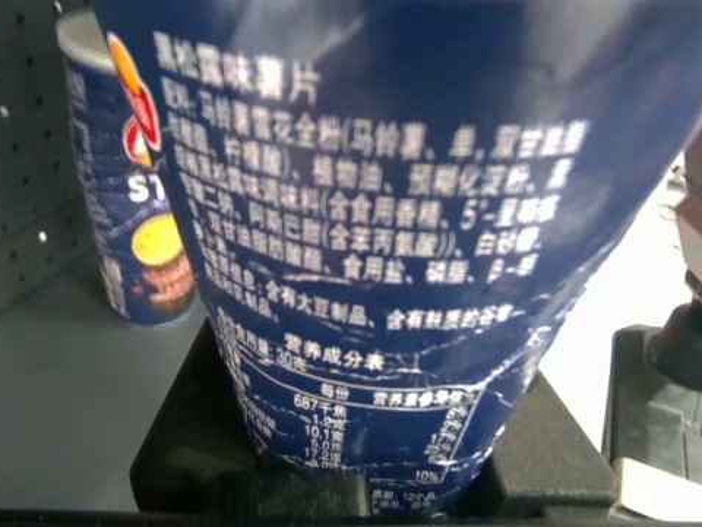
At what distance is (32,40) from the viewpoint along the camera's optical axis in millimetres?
255

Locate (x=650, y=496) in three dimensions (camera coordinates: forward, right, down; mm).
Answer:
(350, 204, 161)

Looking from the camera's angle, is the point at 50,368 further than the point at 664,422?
No

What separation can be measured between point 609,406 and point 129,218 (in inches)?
15.67

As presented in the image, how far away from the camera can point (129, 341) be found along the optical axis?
31.6 centimetres

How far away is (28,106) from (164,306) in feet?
0.488

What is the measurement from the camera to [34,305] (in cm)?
31.5

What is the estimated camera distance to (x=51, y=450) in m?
0.254

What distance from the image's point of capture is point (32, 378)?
27.8 centimetres

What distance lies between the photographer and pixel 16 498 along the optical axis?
23.3cm

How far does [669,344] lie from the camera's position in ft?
1.397

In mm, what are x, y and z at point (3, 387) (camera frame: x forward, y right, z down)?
(269, -209, 75)

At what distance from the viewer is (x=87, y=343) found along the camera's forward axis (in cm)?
30.5

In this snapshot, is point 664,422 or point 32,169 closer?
point 32,169

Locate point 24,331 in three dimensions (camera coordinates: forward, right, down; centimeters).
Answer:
(29.8, -21.7, 4.5)

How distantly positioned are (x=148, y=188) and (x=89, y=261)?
0.425ft

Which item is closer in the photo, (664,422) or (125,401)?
(125,401)

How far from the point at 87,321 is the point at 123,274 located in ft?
0.166

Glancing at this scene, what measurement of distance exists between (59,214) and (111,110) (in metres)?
0.131

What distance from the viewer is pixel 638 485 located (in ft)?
1.167
